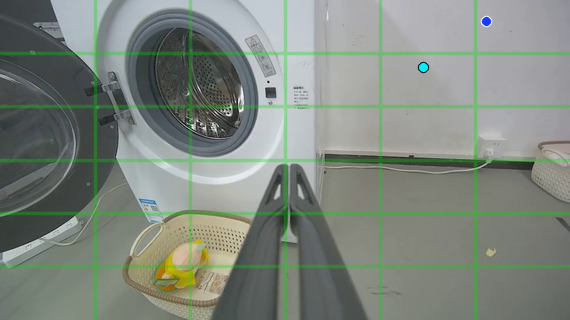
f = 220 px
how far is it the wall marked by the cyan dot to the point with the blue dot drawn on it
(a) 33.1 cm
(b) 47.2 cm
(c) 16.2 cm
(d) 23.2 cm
d
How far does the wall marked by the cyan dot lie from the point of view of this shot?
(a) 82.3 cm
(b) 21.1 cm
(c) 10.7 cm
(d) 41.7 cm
a
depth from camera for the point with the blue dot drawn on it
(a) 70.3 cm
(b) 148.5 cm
a
